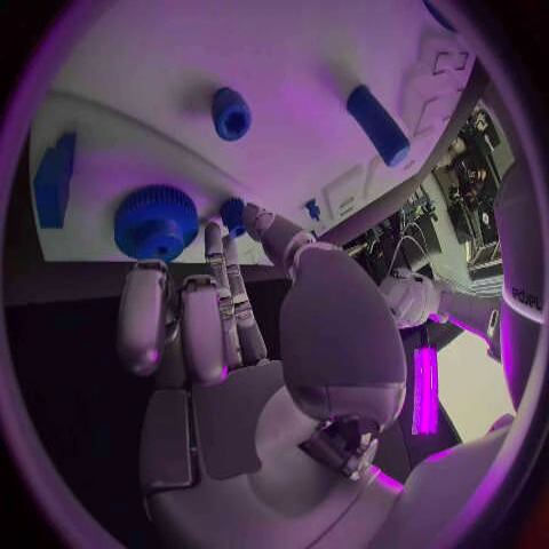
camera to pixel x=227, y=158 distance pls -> It's roughly 3.2 inches from the lens.
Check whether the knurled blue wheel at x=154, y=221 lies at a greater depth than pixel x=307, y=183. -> no
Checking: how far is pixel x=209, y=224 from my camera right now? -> Roughly 5.0 inches from the viewpoint.
